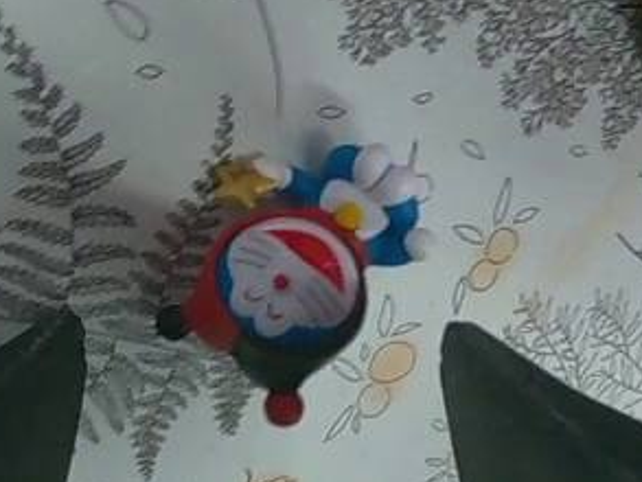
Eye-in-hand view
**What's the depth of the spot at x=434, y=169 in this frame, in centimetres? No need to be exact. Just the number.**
18

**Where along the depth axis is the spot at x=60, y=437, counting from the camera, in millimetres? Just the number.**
134

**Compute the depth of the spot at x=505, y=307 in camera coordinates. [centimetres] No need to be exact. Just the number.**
21

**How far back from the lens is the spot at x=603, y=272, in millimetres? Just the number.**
225

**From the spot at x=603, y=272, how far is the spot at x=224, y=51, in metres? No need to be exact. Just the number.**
0.13

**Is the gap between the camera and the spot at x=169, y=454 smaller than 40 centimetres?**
yep

